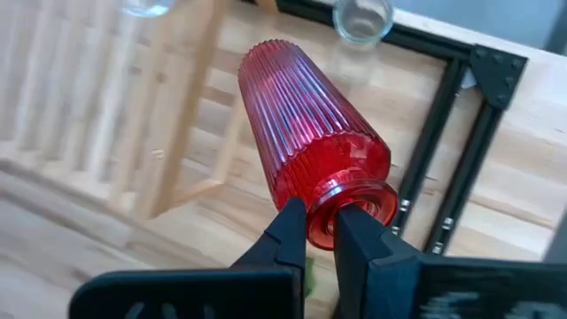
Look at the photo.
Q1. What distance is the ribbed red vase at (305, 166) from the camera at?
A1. 10.3 cm

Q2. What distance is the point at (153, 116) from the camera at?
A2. 23.8 cm

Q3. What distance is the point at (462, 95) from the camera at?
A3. 35.0 cm

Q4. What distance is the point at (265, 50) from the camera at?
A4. 17.4 cm

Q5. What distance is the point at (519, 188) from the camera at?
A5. 34.9 cm

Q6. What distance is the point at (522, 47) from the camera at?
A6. 33.9 cm

